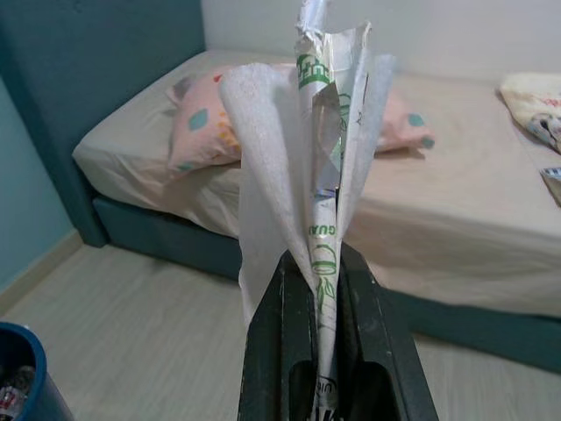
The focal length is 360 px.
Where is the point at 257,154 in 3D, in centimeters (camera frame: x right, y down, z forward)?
(-0.6, -1.4, 9.3)

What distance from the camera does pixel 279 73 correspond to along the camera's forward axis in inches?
4.06

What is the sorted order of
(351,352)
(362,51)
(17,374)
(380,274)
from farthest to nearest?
(380,274), (17,374), (362,51), (351,352)

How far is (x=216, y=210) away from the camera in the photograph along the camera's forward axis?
0.896 m

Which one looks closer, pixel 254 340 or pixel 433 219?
pixel 254 340

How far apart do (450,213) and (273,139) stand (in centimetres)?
75.5

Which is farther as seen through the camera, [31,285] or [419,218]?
[31,285]

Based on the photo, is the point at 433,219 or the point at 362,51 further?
the point at 433,219

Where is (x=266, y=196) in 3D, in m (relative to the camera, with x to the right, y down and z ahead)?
(-0.004, -0.003, 0.090)

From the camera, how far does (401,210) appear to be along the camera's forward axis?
0.772 meters

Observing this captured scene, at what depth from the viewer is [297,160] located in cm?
9.0

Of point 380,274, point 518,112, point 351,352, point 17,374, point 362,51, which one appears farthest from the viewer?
point 518,112

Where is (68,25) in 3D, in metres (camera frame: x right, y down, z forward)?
(-0.546, -0.463, 0.905)

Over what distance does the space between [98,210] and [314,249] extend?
3.819ft

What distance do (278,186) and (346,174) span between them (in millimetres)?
17

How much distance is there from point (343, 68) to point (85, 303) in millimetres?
1149

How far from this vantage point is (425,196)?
2.586 ft

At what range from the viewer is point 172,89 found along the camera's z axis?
1.020 m

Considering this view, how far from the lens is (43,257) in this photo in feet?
3.551

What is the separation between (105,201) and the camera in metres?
1.061

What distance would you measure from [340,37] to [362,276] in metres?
0.066

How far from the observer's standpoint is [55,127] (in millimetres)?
933

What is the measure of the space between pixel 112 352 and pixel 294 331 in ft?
3.377
